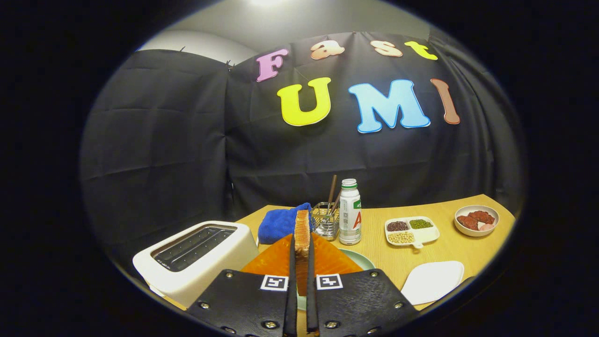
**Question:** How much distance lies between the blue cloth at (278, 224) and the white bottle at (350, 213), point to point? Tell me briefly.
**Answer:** Best guess: 21.9cm.

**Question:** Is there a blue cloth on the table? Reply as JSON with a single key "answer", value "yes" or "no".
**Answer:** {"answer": "yes"}

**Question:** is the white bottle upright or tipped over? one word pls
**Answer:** Upright

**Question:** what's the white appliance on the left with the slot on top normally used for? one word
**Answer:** Toasting

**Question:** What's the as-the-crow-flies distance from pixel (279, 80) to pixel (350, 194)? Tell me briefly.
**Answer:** Somewhere around 88.1cm.

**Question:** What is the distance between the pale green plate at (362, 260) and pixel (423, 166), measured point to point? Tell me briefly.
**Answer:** Approximately 56.4cm.

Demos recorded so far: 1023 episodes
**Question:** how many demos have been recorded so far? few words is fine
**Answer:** 1023 episodes

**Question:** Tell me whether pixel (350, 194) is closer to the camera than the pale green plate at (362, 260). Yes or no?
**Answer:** No.

